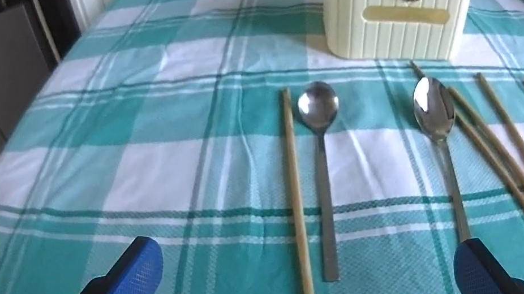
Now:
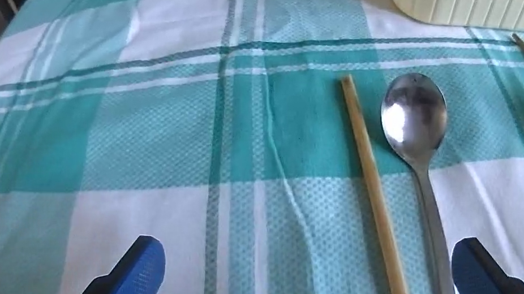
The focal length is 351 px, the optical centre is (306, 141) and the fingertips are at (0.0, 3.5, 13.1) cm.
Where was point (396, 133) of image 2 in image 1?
[304, 111]
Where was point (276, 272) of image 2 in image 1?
[232, 175]
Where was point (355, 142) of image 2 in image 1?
[284, 119]
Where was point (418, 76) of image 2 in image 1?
[321, 83]
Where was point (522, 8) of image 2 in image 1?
[415, 43]
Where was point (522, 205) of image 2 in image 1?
[383, 151]
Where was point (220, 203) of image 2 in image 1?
[208, 146]
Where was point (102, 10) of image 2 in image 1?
[142, 50]
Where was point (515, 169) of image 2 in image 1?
[383, 134]
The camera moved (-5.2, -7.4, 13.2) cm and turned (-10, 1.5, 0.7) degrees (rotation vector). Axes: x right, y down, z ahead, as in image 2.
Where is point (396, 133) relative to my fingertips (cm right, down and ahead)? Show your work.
Match in image 1: (304, 111)
Lens distortion: small
Corrected for the turn = (304, 111) rotated by (10, -1.5, -0.7) degrees = (294, 48)
Disparity in x = 294 - 396 = -102 px
Pixels from centre = 294 - 306 = -12 px
Depth = (focal length * move right - pixels from centre * move ahead) / disparity = (351 * (-5.2) - (-12) * 13.2) / (-102) = (-1825.2 - (-158.4)) / (-102) = -1666.8 / (-102) = 16.3 cm
Right of the camera = (x - centre x) * depth / focal length = (396 - 306) * 16.3 / 351 = 4.2 cm
Down from the camera = (y - centre y) * depth / focal length = (133 - 141) * 16.3 / 351 = -0.4 cm
From the fingertips = (right, down, depth) - fingertips = (4.2, -0.4, 16.3) - (0.0, 3.5, 13.1) = (4.2, -3.9, 3.2) cm
Would the fingertips close on that exact spot? no
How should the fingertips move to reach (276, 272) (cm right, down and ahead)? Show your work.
Match in image 1: (232, 175)
Lens distortion: small
Corrected for the turn = (232, 175) rotated by (10, -1.5, -0.7) degrees = (223, 115)
Disparity in y = 115 - 272 = -157 px
Pixels from centre = 115 - 141 = -26 px
Depth = (focal length * move down - pixels from centre * move ahead) / disparity = (351 * (-7.4) - (-26) * 13.2) / (-157) = (-2597.4 - (-343.2)) / (-157) = -2254.2 / (-157) = 14.4 cm
Right of the camera ~ -1.3 cm
Down from the camera ~ 5.7 cm
From the fingertips = (right, down, depth) - fingertips = (-1.3, 5.7, 14.4) - (0.0, 3.5, 13.1) = (-1.3, 2.2, 1.3) cm
Would the fingertips close on that exact spot? no
